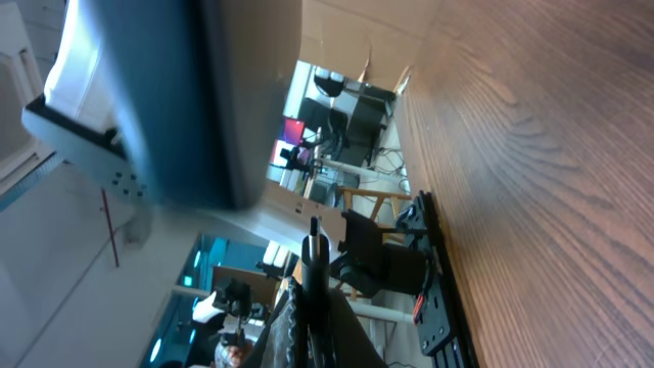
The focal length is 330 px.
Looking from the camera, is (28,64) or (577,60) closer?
(577,60)

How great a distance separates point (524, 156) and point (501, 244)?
0.098 meters

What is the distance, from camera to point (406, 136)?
2.412ft

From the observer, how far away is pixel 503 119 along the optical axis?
16.14 inches

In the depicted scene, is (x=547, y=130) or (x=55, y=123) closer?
(x=55, y=123)

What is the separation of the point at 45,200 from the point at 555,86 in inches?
175.06

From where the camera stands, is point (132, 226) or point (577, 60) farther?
point (132, 226)

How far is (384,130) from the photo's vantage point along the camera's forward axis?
11.140 ft

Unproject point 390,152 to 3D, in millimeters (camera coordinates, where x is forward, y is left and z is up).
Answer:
(3285, -659, 294)

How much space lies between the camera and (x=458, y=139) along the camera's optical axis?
50.6 cm

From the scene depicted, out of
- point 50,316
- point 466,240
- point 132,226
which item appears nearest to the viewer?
point 466,240

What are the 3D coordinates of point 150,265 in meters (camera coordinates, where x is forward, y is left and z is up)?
(4.752, 2.500, -1.192)

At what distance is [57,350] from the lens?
12.465ft

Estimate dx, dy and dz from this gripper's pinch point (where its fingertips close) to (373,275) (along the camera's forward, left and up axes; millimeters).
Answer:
(314, -61, -80)

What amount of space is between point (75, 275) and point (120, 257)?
2.047ft

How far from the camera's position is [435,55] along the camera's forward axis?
0.688 m

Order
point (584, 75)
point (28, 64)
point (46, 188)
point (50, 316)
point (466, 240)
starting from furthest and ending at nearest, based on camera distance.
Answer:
point (50, 316), point (46, 188), point (28, 64), point (466, 240), point (584, 75)

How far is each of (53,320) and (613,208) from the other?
5.286 meters

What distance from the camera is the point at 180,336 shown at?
4573 mm

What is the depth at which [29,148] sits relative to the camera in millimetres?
2791

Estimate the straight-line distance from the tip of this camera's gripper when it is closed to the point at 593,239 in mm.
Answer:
266

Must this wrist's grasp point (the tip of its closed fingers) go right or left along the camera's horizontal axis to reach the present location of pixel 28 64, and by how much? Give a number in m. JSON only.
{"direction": "left", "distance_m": 2.413}

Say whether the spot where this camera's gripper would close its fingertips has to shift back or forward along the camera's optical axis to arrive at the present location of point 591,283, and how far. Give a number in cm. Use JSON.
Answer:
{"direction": "forward", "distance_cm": 15.5}

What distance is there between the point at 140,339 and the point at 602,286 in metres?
5.205

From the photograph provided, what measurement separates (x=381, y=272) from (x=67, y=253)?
15.263 feet

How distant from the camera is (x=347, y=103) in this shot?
10.910 ft

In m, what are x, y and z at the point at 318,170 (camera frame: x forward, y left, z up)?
(3.071, 0.055, 0.114)
